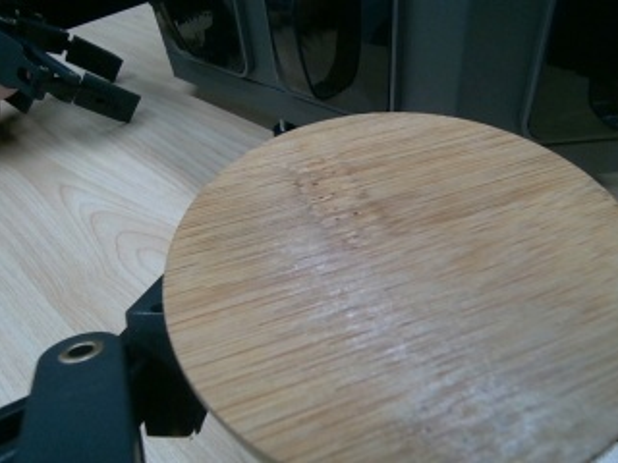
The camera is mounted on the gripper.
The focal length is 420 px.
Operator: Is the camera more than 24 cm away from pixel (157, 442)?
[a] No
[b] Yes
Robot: a
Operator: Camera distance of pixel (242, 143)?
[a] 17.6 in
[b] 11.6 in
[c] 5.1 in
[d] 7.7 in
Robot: b
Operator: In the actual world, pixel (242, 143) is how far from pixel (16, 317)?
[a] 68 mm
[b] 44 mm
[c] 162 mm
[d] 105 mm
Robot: c
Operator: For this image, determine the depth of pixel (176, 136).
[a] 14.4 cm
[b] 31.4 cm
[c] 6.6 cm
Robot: b
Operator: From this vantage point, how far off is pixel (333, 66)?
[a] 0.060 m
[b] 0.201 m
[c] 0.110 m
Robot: b
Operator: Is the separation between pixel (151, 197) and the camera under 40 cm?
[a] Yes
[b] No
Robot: a
